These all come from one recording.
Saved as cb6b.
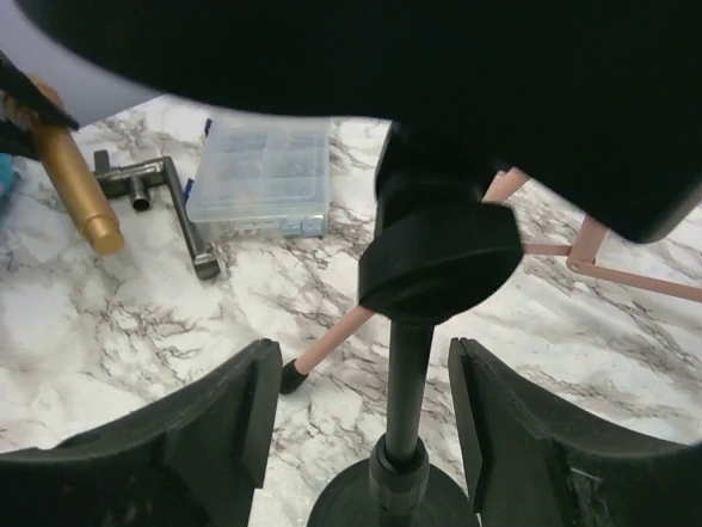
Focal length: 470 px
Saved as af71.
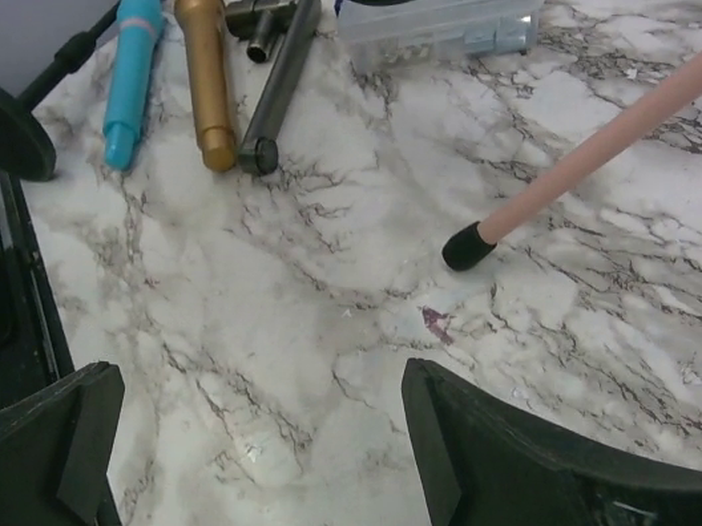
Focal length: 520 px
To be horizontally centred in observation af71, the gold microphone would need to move right.
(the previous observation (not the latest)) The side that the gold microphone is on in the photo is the left.
